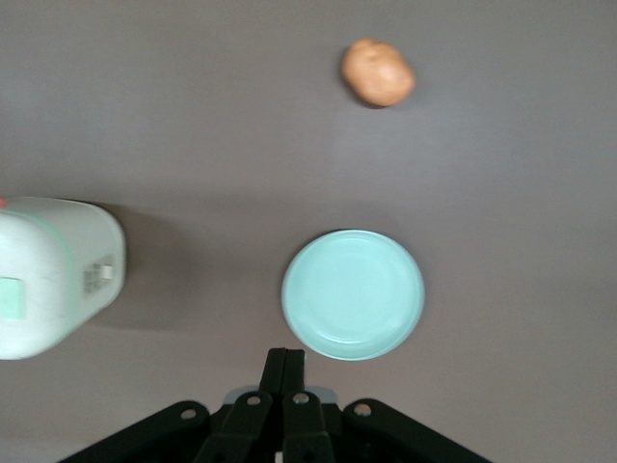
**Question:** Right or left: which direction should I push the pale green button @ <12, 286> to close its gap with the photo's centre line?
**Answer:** right

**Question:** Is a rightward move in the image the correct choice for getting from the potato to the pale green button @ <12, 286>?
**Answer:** no

